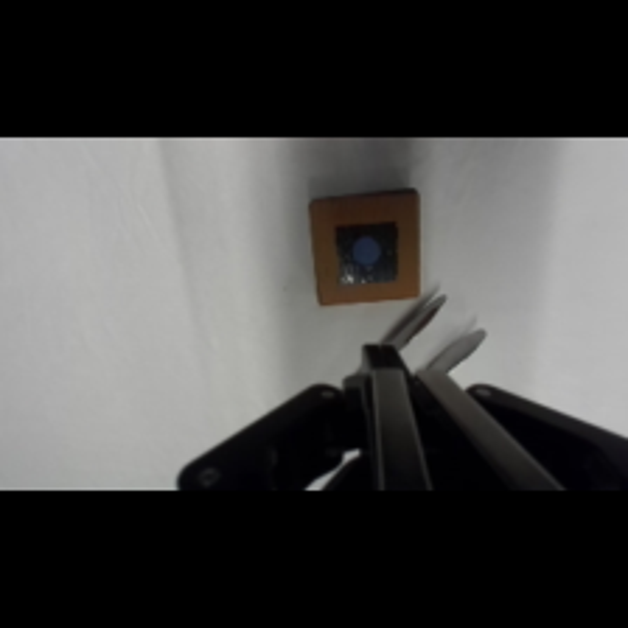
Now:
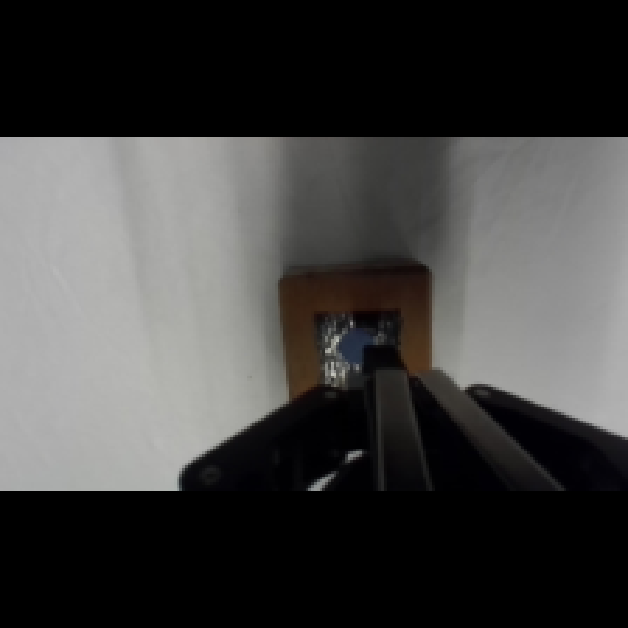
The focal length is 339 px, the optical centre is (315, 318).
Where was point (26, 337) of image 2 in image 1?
[118, 262]
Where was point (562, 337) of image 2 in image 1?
[520, 247]
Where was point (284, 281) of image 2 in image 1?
[313, 204]
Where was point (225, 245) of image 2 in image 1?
[266, 184]
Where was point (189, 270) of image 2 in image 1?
[239, 205]
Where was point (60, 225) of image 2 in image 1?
[144, 174]
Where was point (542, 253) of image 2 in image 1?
[503, 181]
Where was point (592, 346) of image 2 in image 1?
[544, 253]
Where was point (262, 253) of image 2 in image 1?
[293, 189]
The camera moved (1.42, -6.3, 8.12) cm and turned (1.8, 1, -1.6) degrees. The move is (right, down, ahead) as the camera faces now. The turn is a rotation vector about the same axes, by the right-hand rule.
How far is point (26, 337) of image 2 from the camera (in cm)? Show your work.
Match in image 1: (118, 262)
Lens distortion: small
Corrected for the turn = (118, 262) rotated by (-1.8, -1, 1.6) degrees = (113, 267)
Parallax in x = 113 - 26 = 87 px
Pixels from centre = 113 - 315 = -202 px
Depth = (focal length × move right - pixels from centre × move ahead) / parallax = (339 × 1.42 - (-202) × 8.12) / 87 = (481.38 - (-1640.24)) / 87 = 2121.62 / 87 = 24.4 cm
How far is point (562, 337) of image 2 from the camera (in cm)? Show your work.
Match in image 1: (520, 247)
Lens distortion: small
Corrected for the turn = (520, 247) rotated by (-1.8, -1, 1.6) degrees = (513, 264)
Parallax in y = 264 - 337 = -73 px
Pixels from centre = 264 - 318 = -54 px
Depth = (focal length × move down - pixels from centre × move ahead) / parallax = (339 × (-6.3) - (-54) × 8.12) / (-73) = (-2135.7 - (-438.48)) / (-73) = -1697.22 / (-73) = 23.2 cm
